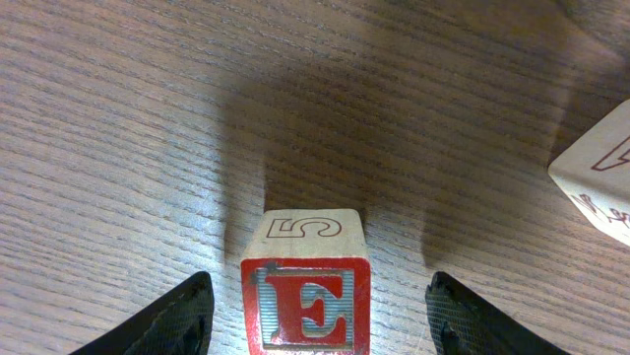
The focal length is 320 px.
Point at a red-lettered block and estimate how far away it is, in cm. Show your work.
Location: (305, 265)
Endpoints: (242, 282), (369, 282)
Apparent size = 369 - 242 = 127 px
Real size ≈ 2.9 cm
Depth = focal length · real size / apparent size = 320 · 2.9 / 127 = 7.3 cm
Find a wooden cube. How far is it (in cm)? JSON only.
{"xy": [589, 172], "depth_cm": 8.1}
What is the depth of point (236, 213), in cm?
10.3
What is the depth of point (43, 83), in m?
0.094
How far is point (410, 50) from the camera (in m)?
0.087
